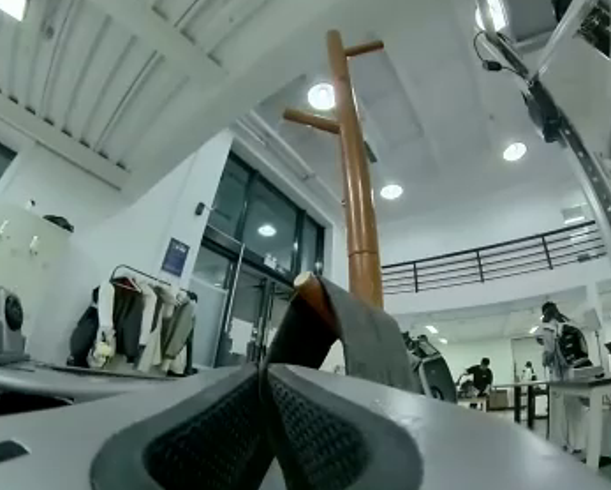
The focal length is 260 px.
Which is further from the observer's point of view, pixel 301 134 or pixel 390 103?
pixel 301 134

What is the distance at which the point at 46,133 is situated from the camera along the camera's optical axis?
187.7 cm

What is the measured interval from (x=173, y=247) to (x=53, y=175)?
5.453ft

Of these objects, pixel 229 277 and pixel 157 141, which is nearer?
pixel 157 141

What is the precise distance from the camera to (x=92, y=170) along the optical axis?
2.314 m

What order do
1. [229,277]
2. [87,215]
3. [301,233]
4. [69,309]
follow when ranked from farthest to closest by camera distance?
[301,233]
[229,277]
[87,215]
[69,309]

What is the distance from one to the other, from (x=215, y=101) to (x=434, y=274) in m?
5.564

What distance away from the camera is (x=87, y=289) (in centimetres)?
216.4

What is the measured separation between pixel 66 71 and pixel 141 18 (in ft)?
3.460

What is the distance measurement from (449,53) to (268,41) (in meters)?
3.499

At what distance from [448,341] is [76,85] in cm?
741.5

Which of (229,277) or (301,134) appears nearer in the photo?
(229,277)

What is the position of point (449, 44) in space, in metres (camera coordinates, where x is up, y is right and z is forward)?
(2.829, 2.213, 3.134)

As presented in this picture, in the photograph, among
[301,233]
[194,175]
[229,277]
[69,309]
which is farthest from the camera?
[301,233]

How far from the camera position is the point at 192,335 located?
287.1cm

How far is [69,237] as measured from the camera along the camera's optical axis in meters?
1.785

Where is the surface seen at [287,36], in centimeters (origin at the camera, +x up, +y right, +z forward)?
(112.2, -5.7, 119.6)

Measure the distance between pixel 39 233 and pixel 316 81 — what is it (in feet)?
13.984

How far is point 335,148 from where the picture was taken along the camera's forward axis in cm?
520.7

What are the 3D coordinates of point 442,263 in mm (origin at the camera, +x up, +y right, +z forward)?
(-413, 2989, 5603)

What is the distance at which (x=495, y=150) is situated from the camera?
15.542 ft

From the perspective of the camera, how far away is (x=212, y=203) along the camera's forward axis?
12.107 ft

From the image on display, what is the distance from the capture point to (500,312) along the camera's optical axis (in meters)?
4.803
